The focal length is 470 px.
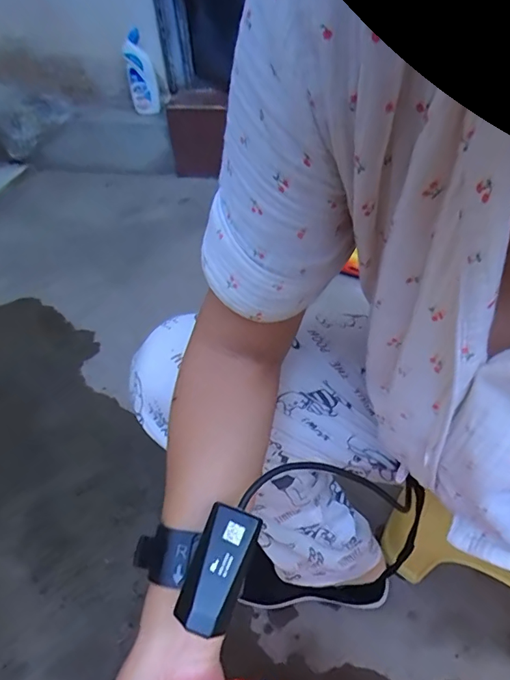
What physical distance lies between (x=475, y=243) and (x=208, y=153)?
55.77 inches

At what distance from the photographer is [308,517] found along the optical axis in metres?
0.519

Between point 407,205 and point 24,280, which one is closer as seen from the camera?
point 407,205

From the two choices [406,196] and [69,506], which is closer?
[406,196]

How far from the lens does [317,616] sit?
636mm

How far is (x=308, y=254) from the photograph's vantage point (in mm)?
270

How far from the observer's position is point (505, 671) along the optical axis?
1.903ft

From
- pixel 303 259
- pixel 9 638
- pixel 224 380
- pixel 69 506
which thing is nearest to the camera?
pixel 303 259

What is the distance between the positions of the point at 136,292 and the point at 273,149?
0.970m

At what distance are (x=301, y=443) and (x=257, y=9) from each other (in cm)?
32.8

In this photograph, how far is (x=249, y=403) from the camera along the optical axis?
1.146ft

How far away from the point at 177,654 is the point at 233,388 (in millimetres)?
173

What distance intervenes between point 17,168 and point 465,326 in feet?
5.482

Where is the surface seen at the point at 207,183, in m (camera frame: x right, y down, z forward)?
(-0.149, -0.487, 1.457)

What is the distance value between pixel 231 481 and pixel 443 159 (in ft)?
0.801

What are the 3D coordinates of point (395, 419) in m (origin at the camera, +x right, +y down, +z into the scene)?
(0.090, 0.051, 0.298)

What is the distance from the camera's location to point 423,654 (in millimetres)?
600

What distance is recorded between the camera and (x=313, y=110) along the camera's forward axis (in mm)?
211

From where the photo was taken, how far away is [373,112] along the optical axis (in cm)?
19.9

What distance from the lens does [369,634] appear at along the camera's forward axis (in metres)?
0.619

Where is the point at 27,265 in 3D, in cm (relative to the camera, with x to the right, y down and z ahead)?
(-60.5, -19.8, 124.7)

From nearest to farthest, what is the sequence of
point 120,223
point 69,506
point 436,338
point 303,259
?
point 436,338 < point 303,259 < point 69,506 < point 120,223

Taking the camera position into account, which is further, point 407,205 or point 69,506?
point 69,506
